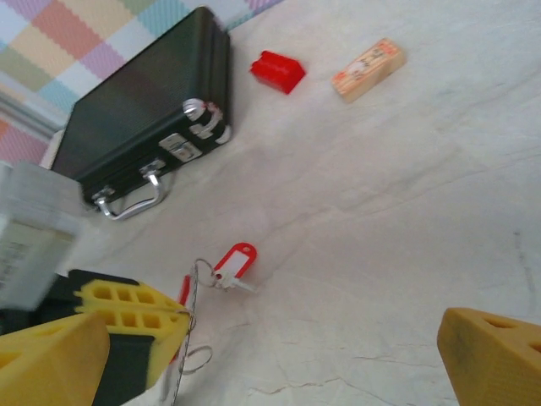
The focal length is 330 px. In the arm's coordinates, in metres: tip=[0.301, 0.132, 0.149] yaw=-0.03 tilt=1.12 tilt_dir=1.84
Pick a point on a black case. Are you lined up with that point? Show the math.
Black case: at (121, 124)
Where the gripper would land if lowered straight down: (398, 374)
Error right in the picture ≈ -0.251 m
Error up in the picture ≈ 0.284 m
Picture right, in the arm's axes = (cos(yaw), sin(yaw)) = (cos(-0.03), sin(-0.03)) = (1.000, -0.030)
Picture up, in the arm's axes = (-sin(yaw), cos(yaw)) = (0.030, 1.000)
Move = error right * picture right + error up * picture up = -0.251 * (1.000, -0.030) + 0.284 * (0.030, 1.000) = (-0.242, 0.292) m
New position = tip + move = (0.301, 0.132) + (-0.242, 0.292) = (0.059, 0.424) m
Length of the move = sqrt((-0.242)^2 + 0.292^2) = 0.379 m
Lined up (within 0.02 m)? 0.379 >= 0.02, so no
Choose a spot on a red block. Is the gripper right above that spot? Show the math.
Red block: at (281, 72)
Where the gripper would land if lowered straight down: (398, 374)
Error right in the picture ≈ -0.051 m
Error up in the picture ≈ 0.286 m
Picture right, in the arm's axes = (cos(yaw), sin(yaw)) = (cos(-0.03), sin(-0.03)) = (1.000, -0.030)
Picture up, in the arm's axes = (-sin(yaw), cos(yaw)) = (0.030, 1.000)
Move = error right * picture right + error up * picture up = -0.051 * (1.000, -0.030) + 0.286 * (0.030, 1.000) = (-0.042, 0.288) m
New position = tip + move = (0.301, 0.132) + (-0.042, 0.288) = (0.259, 0.420) m
Length of the move = sqrt((-0.042)^2 + 0.288^2) = 0.291 m
Lined up (within 0.02 m)? 0.291 >= 0.02, so no
